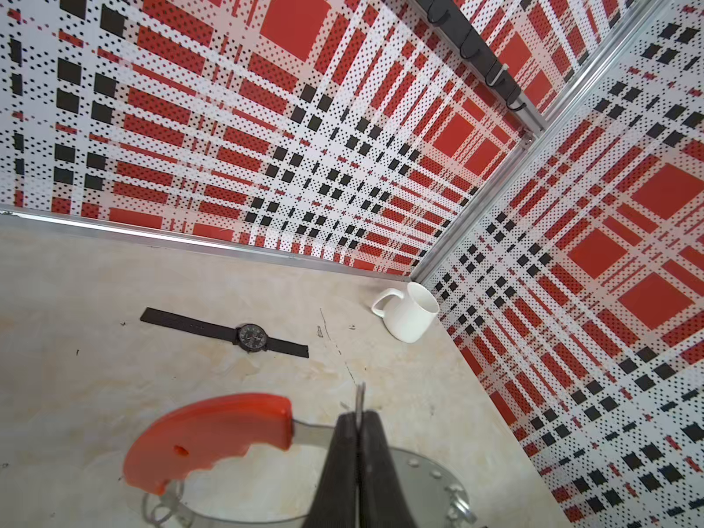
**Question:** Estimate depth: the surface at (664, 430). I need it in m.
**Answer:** Somewhere near 0.482 meters.

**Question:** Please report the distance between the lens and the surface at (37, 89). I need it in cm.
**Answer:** I'd estimate 33.8 centimeters.

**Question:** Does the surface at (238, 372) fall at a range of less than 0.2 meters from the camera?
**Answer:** nope

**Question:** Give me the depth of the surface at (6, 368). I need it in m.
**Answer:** Looks like 0.271 meters.

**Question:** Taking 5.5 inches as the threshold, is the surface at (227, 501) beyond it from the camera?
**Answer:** yep

